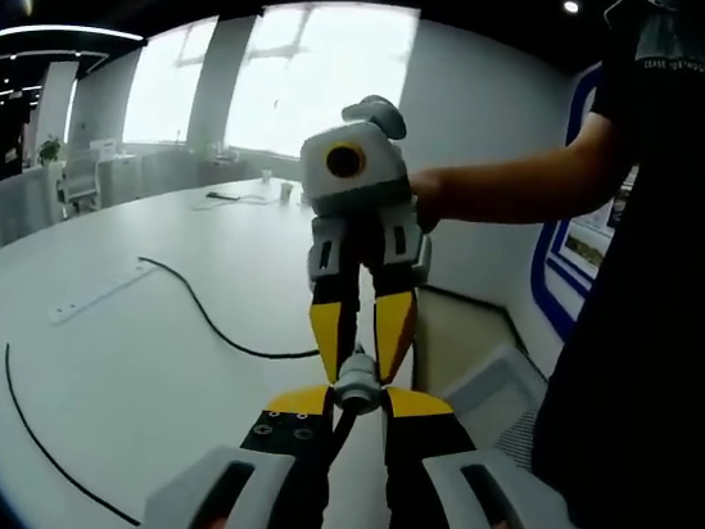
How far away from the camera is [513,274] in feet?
7.42

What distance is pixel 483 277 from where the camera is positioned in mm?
2365

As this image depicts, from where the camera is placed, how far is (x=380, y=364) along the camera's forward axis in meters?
0.13

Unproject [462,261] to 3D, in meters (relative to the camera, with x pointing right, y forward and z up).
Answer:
(1.016, 2.361, 0.031)

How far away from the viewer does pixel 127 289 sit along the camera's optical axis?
0.41 meters

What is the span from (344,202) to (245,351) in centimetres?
29.4

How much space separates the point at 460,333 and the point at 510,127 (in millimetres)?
1826

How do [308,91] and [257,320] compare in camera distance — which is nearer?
[257,320]

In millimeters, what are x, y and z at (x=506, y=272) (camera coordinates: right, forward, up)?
(1455, 2278, -77)

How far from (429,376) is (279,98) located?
9.072 ft

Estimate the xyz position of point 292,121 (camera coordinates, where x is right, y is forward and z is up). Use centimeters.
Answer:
(-59.3, 234.9, 139.7)

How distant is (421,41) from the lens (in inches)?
69.58

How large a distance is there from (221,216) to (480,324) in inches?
89.69

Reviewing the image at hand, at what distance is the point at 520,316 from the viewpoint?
2129 mm

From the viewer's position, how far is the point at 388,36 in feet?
6.06

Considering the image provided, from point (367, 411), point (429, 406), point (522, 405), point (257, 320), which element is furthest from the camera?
point (257, 320)

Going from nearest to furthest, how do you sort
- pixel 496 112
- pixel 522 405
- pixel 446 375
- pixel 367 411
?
pixel 367 411, pixel 522 405, pixel 446 375, pixel 496 112

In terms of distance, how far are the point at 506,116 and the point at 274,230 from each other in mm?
2169

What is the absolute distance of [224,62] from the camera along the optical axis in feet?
7.25

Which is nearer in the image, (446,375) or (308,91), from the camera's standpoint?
(446,375)

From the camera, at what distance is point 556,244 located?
1672 millimetres

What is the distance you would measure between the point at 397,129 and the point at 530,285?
93.56 inches

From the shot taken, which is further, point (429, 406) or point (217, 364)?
point (217, 364)
